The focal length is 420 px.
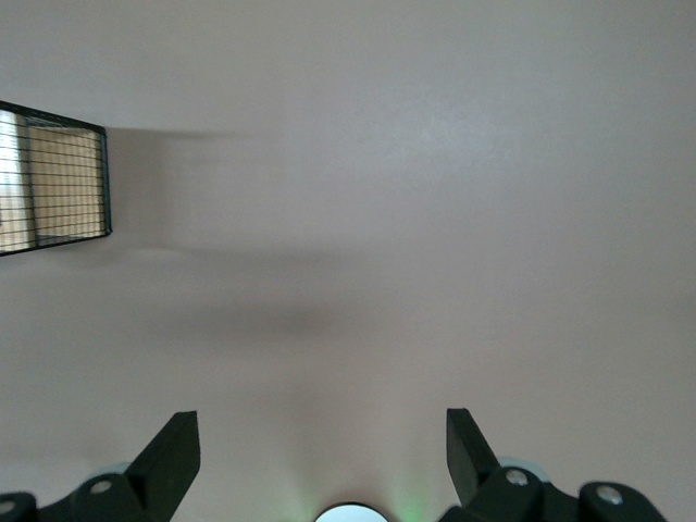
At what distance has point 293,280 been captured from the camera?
0.634 meters

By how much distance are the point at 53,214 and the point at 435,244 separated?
1.696ft

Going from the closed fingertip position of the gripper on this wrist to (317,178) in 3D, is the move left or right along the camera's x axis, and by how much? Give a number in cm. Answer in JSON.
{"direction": "left", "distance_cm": 3.8}

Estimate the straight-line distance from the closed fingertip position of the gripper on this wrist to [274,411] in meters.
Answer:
0.552

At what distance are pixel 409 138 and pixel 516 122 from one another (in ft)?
0.488

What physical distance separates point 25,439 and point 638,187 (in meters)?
1.042

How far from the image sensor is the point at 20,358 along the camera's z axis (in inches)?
26.58

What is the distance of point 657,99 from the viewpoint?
0.568 m

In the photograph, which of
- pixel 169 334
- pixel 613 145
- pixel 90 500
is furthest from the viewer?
pixel 169 334

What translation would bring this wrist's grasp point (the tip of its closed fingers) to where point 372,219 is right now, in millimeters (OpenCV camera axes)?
(42, -123, 449)

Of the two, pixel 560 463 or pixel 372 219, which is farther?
pixel 560 463

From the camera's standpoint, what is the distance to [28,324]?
0.664m

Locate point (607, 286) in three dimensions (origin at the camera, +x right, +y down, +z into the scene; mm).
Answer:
(379, 35, 617)

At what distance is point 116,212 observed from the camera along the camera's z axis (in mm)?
626

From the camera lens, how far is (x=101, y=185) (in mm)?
608

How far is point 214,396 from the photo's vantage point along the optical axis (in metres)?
0.673

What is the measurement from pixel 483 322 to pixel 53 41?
737mm

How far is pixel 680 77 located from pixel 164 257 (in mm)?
768

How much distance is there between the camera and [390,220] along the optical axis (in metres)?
0.612

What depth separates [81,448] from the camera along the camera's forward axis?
2.295 feet

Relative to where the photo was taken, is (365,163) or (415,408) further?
(415,408)

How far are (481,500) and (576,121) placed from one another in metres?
0.612

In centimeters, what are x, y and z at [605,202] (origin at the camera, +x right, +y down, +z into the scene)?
(36.3, -8.6, 59.6)

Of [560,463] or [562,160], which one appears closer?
[562,160]

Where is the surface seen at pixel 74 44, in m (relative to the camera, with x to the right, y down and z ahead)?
(-0.388, -0.307, 0.585)

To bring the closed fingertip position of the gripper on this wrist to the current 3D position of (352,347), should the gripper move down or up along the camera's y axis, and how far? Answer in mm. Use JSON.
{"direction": "down", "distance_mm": 71}

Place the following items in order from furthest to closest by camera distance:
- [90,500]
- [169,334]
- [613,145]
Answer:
[169,334] → [613,145] → [90,500]
